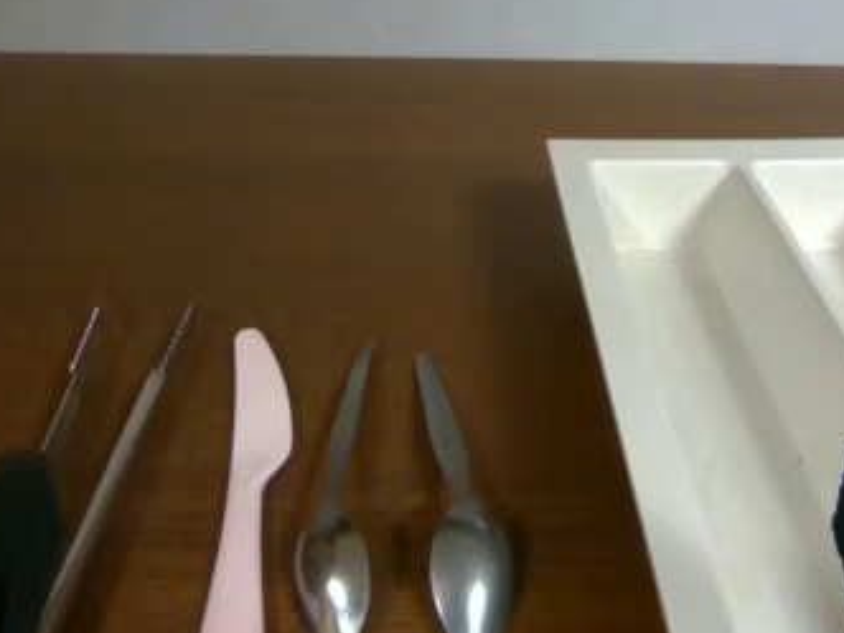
How much do I need to move up or down, in my own frame, to center the gripper on the spoon @ (471,563)?
Answer: Offset is 14.1 cm down.
how far left or right do the fingers have to go to be in line with the thin metal utensil @ (143,408)
Answer: It comes to 12.2 cm to the left.
Robot self-check: advance 10 cm in gripper direction; still short of the thin metal utensil @ (143,408)? Return a boolean.
Answer: True
